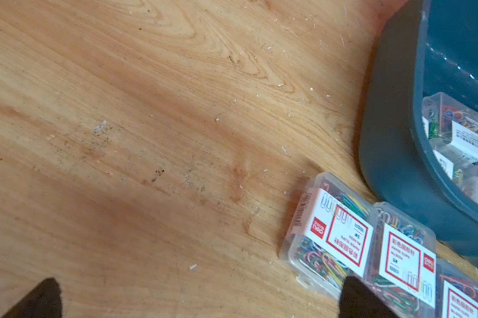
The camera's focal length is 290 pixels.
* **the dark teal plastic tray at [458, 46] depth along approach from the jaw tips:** 10.8in
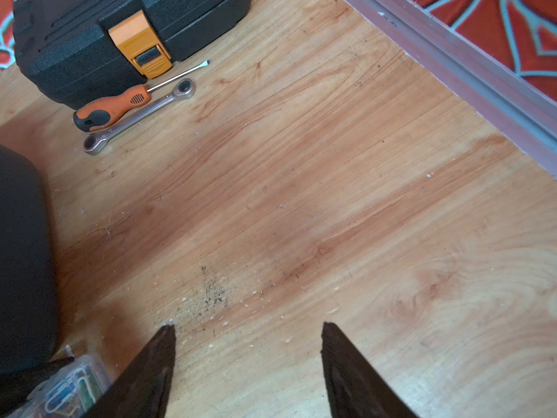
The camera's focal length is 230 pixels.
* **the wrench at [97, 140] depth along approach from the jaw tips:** 7.6in
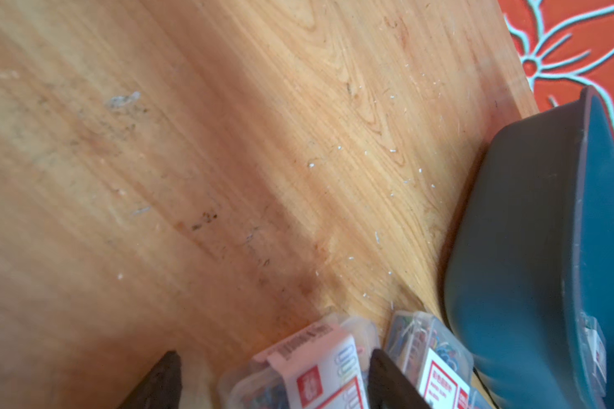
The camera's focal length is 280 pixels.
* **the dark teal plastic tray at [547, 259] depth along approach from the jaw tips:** 2.1in
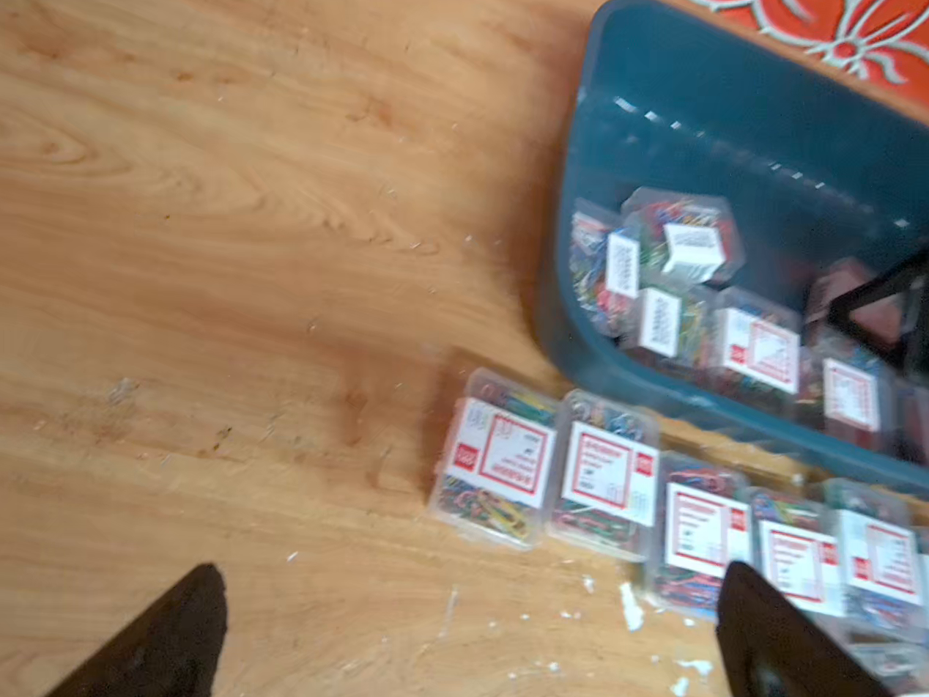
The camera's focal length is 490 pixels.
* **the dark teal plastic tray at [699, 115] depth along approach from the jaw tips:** 12.9in
